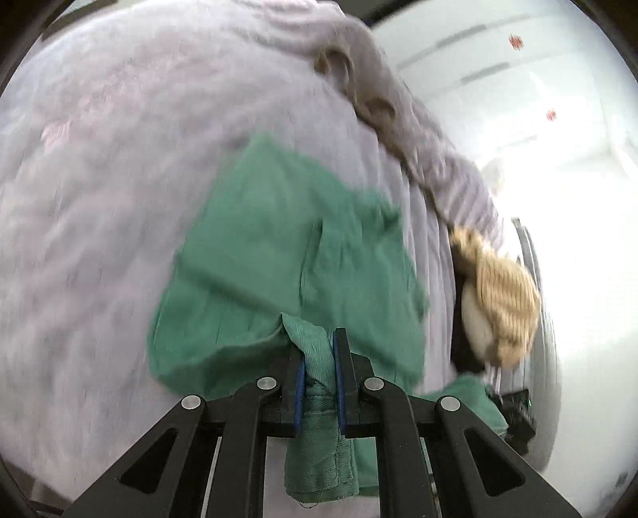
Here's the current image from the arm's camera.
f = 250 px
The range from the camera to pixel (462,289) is 0.750 m.
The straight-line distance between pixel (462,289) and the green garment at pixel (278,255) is 0.712 m.
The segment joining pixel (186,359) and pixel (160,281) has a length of 0.082 m.
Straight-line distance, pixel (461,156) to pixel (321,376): 1.071 m.
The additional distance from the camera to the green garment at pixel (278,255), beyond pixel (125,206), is 0.117 m.
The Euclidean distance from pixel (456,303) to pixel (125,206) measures 0.885 m.
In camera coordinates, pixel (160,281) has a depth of 0.209 m.
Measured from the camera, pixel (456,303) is 0.742 m away.
